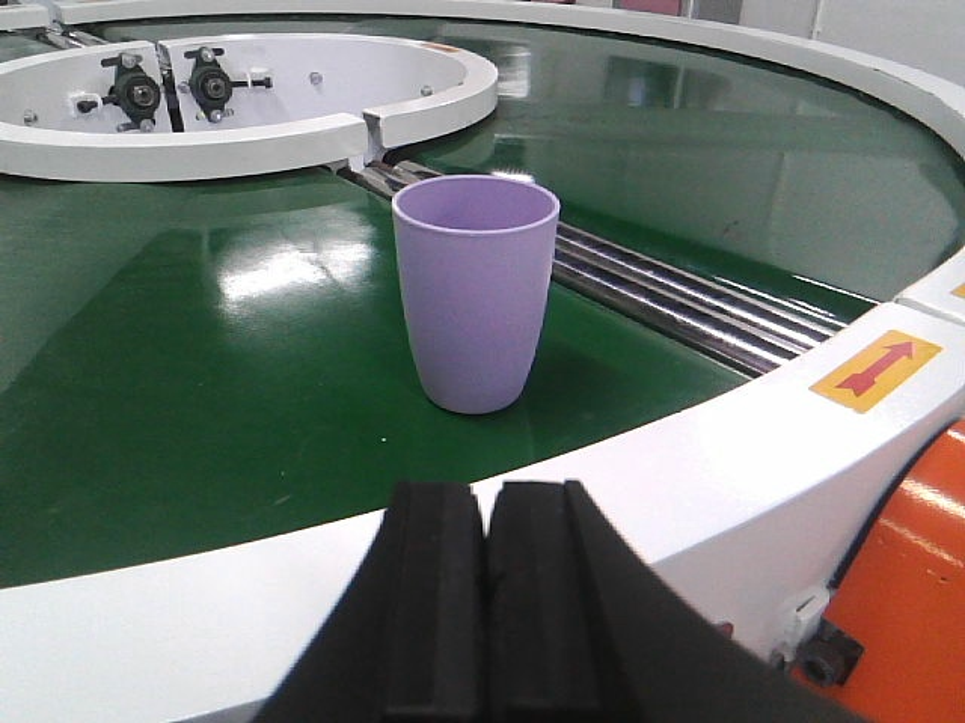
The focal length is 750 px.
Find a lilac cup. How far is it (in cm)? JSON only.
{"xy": [475, 291], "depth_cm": 32.5}
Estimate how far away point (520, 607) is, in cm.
8.6
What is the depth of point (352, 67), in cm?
115.8
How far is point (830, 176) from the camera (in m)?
0.71
